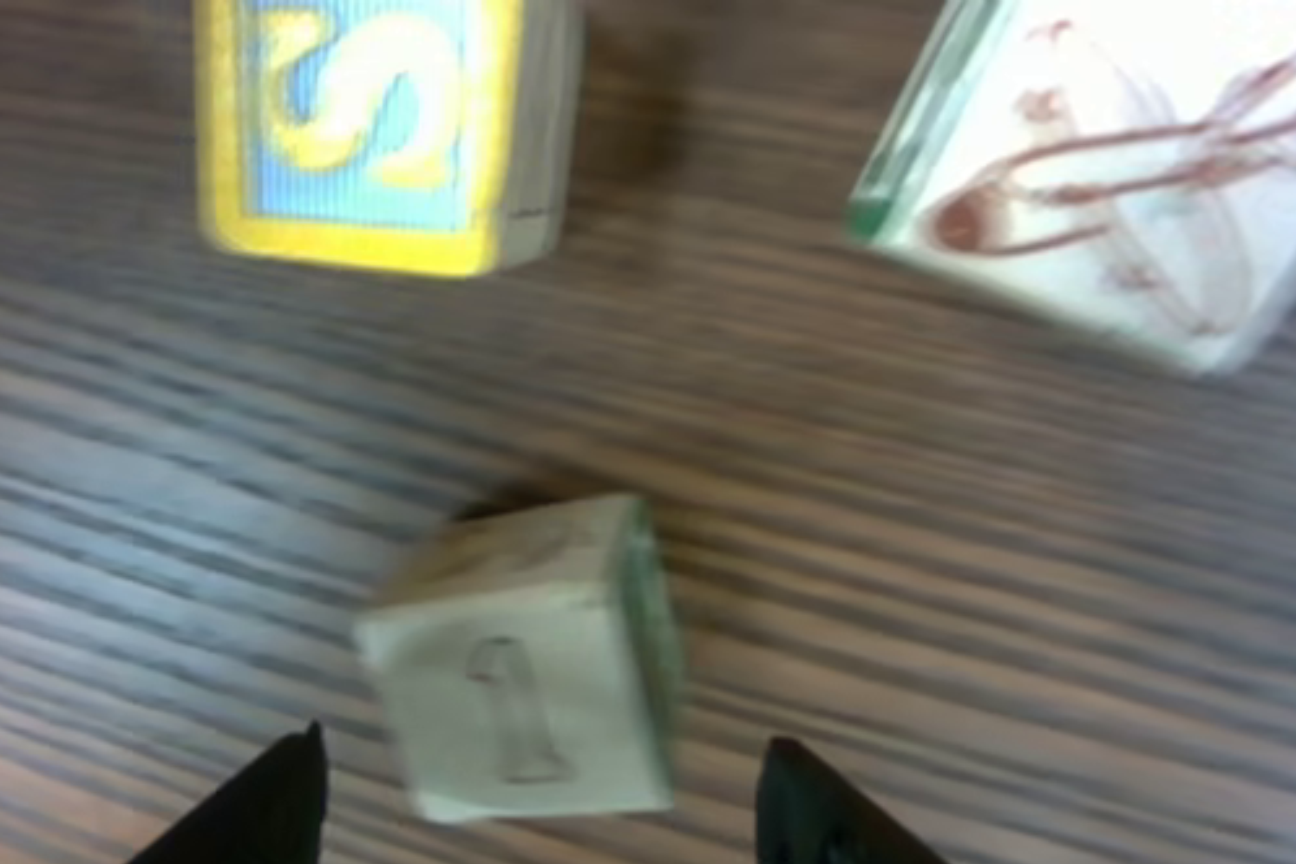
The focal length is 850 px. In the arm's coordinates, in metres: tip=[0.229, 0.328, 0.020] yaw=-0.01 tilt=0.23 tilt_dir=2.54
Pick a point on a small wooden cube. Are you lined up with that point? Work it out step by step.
Small wooden cube: pixel (516, 636)
Where the gripper would land: (546, 754)
Offset right in the picture ≈ -0.004 m
Offset up in the picture ≈ 0.015 m
Picture right, in the arm's axes = (cos(yaw), sin(yaw)) = (cos(-0.01), sin(-0.01)) = (1.000, -0.010)
Picture up, in the arm's axes = (-sin(yaw), cos(yaw)) = (0.010, 1.000)
Move = offset right × picture right + offset up × picture up = -0.004 × (1.000, -0.010) + 0.015 × (0.010, 1.000) = (-0.004, 0.015) m
New position = tip + move = (0.229, 0.328) + (-0.004, 0.015) = (0.225, 0.343) m
Length of the move = √((-0.004)² + 0.015²) = 0.016 m
Lined up (within 0.02 m)? 0.016 < 0.02, so yes
